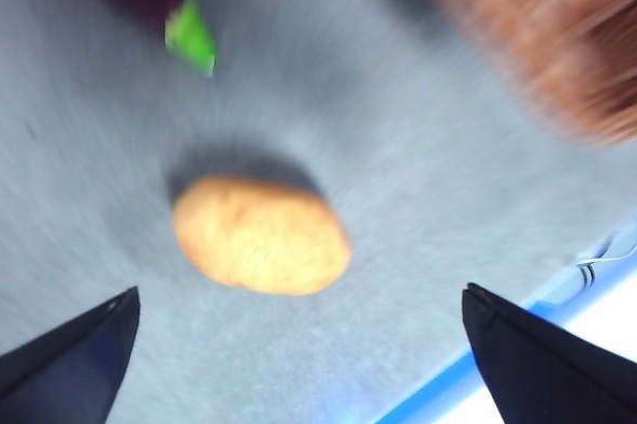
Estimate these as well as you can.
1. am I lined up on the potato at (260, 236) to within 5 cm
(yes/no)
yes
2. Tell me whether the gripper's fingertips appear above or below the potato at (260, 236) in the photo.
The gripper's fingertips appear below the potato at (260, 236) in the photo.
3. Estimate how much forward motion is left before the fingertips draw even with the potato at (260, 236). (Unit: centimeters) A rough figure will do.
10 cm more.
